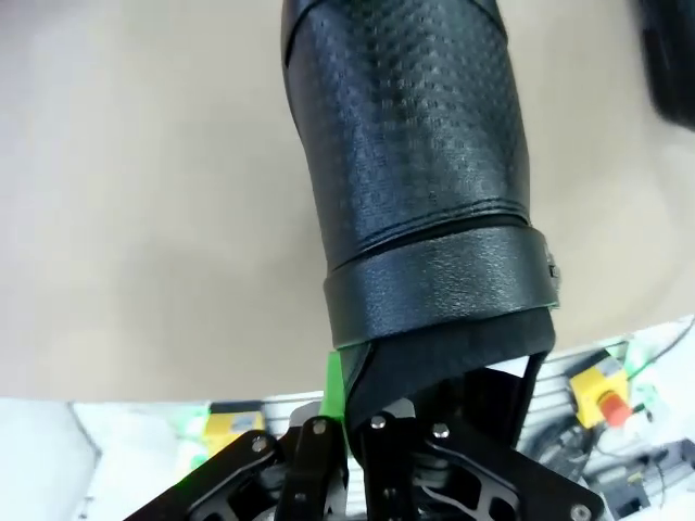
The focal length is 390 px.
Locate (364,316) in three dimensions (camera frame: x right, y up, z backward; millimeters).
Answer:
(4, -13, -105)

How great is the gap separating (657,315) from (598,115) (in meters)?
0.205

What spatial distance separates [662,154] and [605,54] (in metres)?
0.095

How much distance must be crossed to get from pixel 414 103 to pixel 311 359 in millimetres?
226

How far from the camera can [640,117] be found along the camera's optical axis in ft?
0.715

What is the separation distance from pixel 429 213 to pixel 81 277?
27.6 centimetres

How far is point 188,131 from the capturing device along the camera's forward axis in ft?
0.714

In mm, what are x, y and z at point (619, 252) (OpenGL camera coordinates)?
(214, 12, -262)

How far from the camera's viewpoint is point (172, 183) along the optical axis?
231 mm

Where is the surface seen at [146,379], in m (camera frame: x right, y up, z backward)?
(-0.172, -0.095, -0.293)

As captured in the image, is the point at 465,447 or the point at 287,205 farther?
the point at 287,205

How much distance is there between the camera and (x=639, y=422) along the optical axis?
1.638ft

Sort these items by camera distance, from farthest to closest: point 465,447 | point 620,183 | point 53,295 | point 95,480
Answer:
point 95,480
point 53,295
point 620,183
point 465,447

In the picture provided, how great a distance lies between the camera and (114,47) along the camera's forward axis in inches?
7.48

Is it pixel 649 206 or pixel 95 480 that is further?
pixel 95 480

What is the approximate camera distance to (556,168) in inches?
9.23

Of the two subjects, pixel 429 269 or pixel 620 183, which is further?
pixel 620 183

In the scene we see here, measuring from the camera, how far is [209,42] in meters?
0.196

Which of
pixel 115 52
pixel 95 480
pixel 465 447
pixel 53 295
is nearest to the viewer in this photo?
pixel 465 447

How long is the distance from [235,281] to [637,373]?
1.854 ft

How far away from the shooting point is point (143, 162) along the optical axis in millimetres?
223

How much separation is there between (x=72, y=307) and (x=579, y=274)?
1.327 feet

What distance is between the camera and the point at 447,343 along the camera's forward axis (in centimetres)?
9.8
